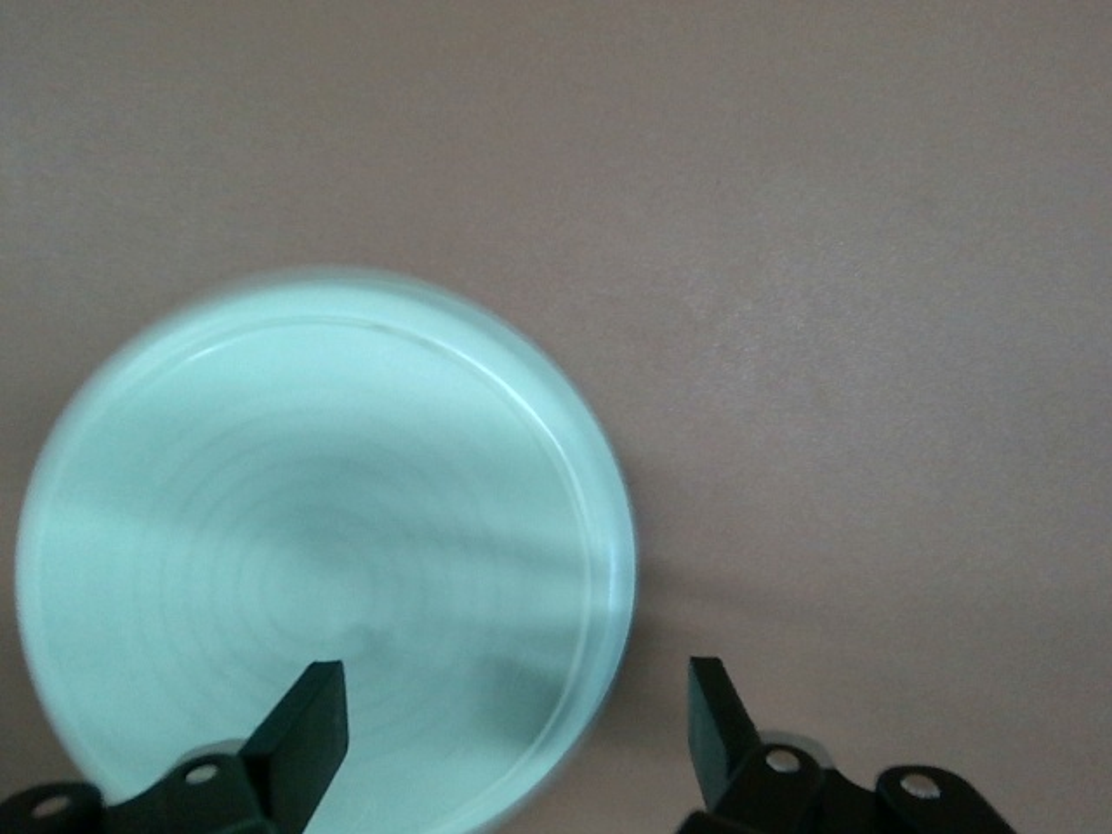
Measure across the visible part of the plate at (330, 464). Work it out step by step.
Actual span ≈ 19.4 cm
Edge pixels: (18, 550), (633, 550)
Span in pixels = 633 - 18 = 615 px
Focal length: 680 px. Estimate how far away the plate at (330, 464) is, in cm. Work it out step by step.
Depth = focal length · actual span / span in pixels = 680 · 19.4 / 615 = 21.5 cm
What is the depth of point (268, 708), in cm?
20.5
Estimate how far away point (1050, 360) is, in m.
0.208
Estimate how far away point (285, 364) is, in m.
0.196
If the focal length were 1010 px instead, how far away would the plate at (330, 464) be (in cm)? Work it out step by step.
Depth = focal length · actual span / span in pixels = 1010 · 19.4 / 615 = 31.9 cm
